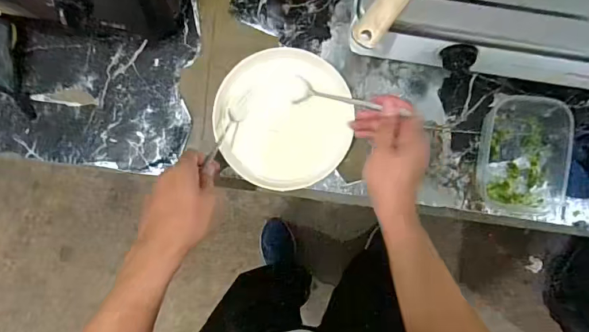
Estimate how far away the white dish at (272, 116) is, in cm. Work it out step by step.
Edges: (211, 115), (355, 114)
Physical size: about 20.2 cm
Size in the image = sqrt((355 - 211)^2 + (115 - 114)^2) = 144 px
Focal length: about 420 px
Depth = focal length * physical size / size in the image = 420 * 20.2 / 144 = 58.9 cm
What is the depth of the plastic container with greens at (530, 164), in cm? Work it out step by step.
Edges: (526, 95), (527, 215)
Physical size: about 16.8 cm
Size in the image = sqrt((527 - 526)^2 + (215 - 95)^2) = 120 px
Depth = focal length * physical size / size in the image = 420 * 16.8 / 120 = 58.8 cm
